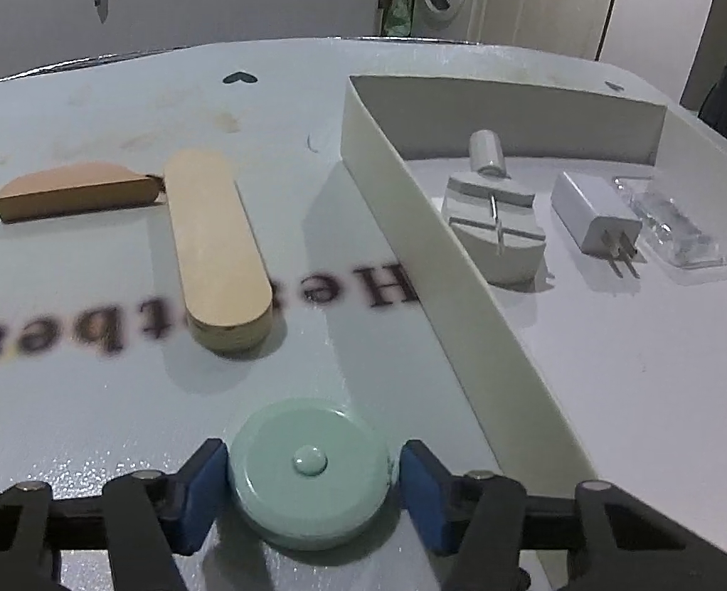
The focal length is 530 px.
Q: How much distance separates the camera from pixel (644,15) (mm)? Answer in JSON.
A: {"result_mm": 1461}
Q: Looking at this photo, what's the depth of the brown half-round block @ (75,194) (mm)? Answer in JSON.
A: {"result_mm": 242}
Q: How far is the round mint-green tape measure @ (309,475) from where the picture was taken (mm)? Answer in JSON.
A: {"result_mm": 138}
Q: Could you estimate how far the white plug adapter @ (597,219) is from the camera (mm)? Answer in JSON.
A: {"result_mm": 255}
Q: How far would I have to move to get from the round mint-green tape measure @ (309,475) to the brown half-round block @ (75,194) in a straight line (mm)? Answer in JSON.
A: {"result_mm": 197}
